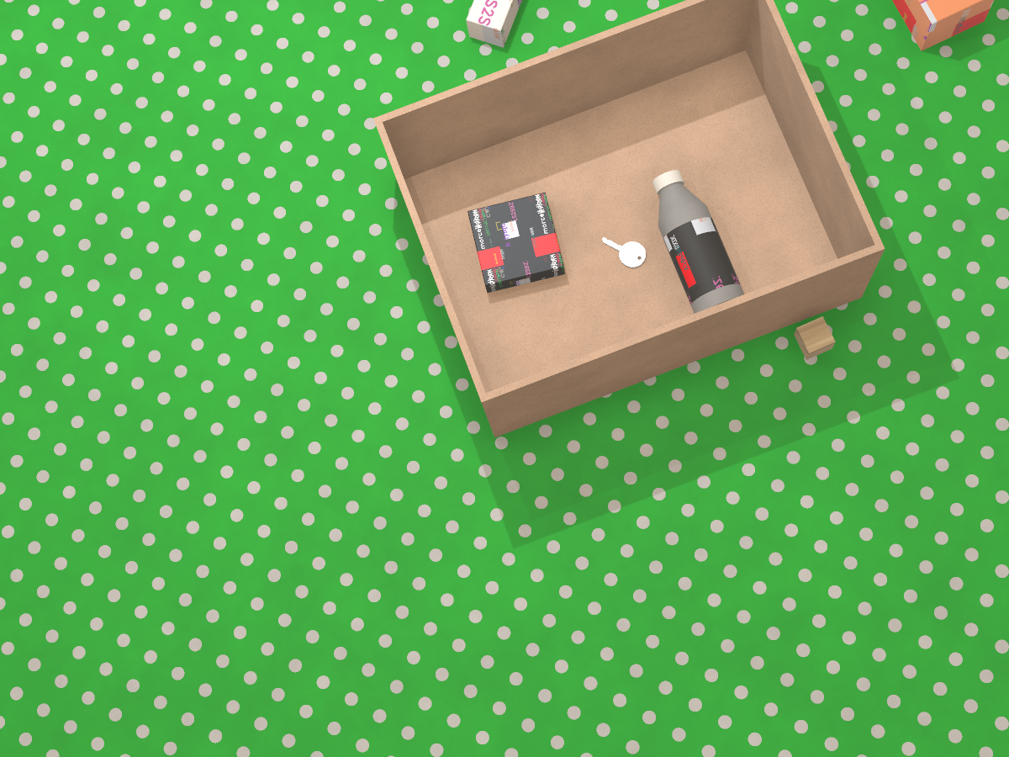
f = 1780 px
> Estimate depth: the key at 629,252. I need it in feet.
6.0
> For this image, determine the depth of the box at 516,242. I need it in feet.
6.0
> Judging from the image, how far is the spot at pixel 254,613 from the bottle at 694,245 in feet?
1.9
> Tell me how far into the scene the block at 814,338 sits, measured from the camera. I need it in feet.
5.8
> I want to know how far the bottle at 694,245 is from the camera. I need it in feet.
5.8
> Report the depth value at the spot at pixel 549,333. I need it in feet.
6.0
